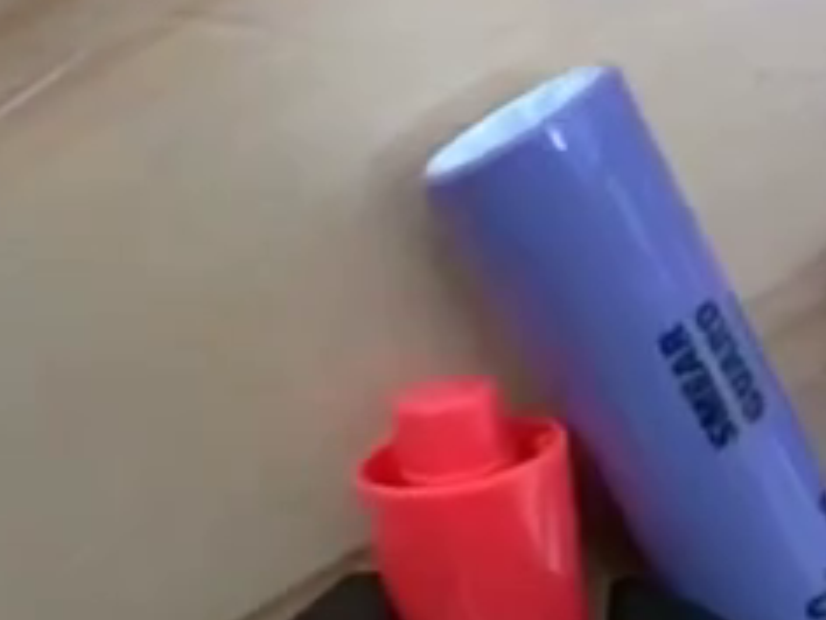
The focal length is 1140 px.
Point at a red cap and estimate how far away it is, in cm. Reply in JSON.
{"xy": [467, 481], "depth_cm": 9.5}
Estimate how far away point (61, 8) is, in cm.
9.2
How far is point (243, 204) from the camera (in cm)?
9.8
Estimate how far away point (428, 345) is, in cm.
10.3
